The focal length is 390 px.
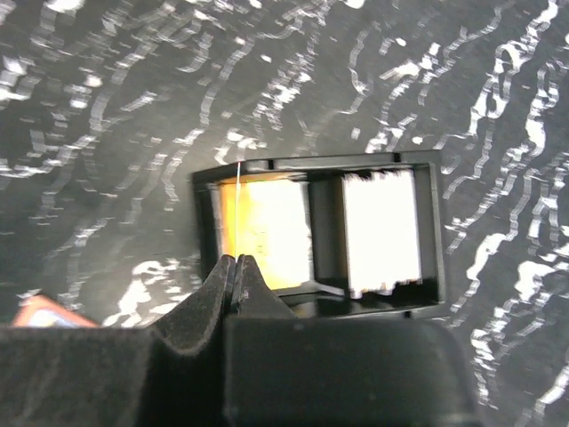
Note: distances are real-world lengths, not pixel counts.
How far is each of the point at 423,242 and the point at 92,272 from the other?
268mm

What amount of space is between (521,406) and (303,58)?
15.40 inches

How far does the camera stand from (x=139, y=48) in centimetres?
31.7

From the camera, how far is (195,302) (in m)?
0.093

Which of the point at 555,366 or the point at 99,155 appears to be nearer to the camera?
the point at 99,155

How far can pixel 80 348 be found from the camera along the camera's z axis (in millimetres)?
31

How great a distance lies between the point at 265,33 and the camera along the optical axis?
0.337 metres

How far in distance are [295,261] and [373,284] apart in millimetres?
64

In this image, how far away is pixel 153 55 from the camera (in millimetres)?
319

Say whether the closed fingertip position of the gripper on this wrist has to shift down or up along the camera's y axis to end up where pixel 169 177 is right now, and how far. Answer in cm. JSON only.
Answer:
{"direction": "up", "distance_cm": 5.0}

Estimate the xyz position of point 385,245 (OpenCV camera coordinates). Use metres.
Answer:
(0.076, 0.024, 0.300)

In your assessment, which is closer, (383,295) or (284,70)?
(383,295)

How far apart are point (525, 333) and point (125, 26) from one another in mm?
463

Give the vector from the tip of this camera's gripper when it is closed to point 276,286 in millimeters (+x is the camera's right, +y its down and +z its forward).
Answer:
(12, 41, 166)

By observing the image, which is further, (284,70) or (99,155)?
(284,70)

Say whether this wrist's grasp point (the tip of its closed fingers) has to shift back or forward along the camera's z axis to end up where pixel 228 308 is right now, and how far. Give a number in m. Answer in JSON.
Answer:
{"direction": "back", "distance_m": 0.057}

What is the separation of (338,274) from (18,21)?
335 millimetres

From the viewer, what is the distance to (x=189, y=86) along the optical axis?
32.5cm

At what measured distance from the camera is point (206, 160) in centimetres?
32.8

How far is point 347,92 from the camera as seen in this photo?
35.2cm

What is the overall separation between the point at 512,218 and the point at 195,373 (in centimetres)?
40.7

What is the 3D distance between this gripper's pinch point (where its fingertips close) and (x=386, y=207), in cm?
18.1

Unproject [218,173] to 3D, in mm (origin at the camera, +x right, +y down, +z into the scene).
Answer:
(-48, -29, 276)

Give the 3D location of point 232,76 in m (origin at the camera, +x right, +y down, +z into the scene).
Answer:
(-0.046, -0.119, 0.332)

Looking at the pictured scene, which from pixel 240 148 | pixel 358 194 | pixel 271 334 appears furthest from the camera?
pixel 240 148

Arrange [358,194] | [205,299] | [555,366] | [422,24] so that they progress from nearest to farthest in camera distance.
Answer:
[205,299], [358,194], [422,24], [555,366]

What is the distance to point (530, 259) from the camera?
38.8 cm
